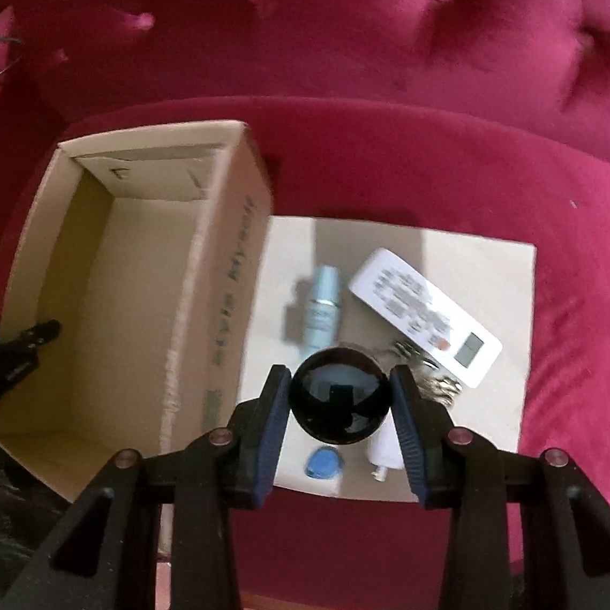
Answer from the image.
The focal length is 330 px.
1. Is the white remote control less than 0.034 m wide from edge to edge? Write 1 for yes and 0 for no.
0
2. With the gripper camera fixed, should the white remote control be shifted right or left to centre it horizontally?
Left
3. The white remote control stays put; if you carried the pale blue bottle there, would you move it right or left across the image?
Right
